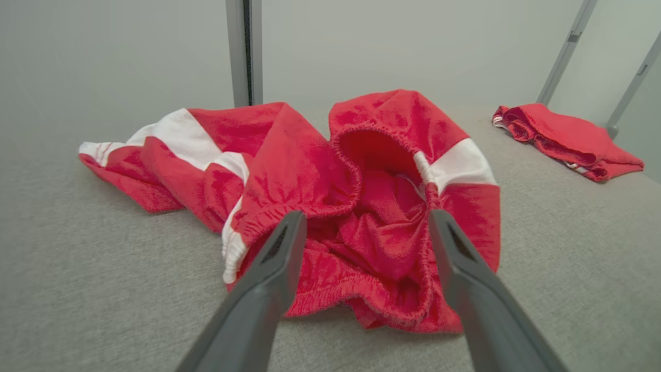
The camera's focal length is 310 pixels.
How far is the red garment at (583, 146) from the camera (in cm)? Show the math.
Actual size ≈ 19.3 cm
Edges: (511, 108), (630, 171)
Apparent size = sqrt((630 - 511)^2 + (171 - 108)^2) = 135 px
Depth = focal length * actual size / apparent size = 310 * 19.3 / 135 = 44.3 cm
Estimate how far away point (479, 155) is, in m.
0.19
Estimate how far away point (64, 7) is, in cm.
46.5
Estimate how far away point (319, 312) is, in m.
0.18
